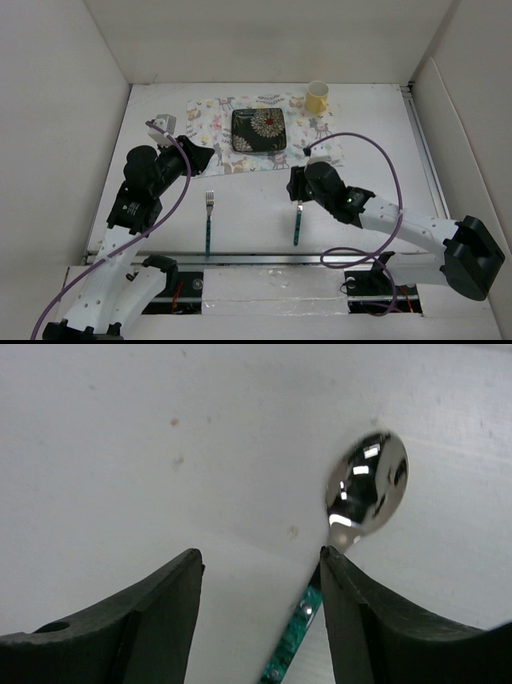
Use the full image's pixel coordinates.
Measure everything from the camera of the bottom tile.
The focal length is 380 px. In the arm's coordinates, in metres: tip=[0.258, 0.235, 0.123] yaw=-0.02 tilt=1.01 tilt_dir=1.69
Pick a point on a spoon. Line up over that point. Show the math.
Spoon: at (367, 485)
Going straight down, the gripper lands at: (298, 555)
Error right in the picture ≈ 0.043 m
Error up in the picture ≈ 0.038 m
Picture right, in the arm's axes = (cos(yaw), sin(yaw)) = (cos(-0.02), sin(-0.02)) = (1.000, -0.020)
Picture up, in the arm's axes = (-sin(yaw), cos(yaw)) = (0.020, 1.000)
Move = error right * picture right + error up * picture up = 0.043 * (1.000, -0.020) + 0.038 * (0.020, 1.000) = (0.044, 0.037) m
New position = tip + move = (0.258, 0.235) + (0.044, 0.037) = (0.302, 0.272) m
Length of the move = sqrt(0.044^2 + 0.037^2) = 0.057 m
Already lined up (within 0.02 m)? 0.057 >= 0.02, so no
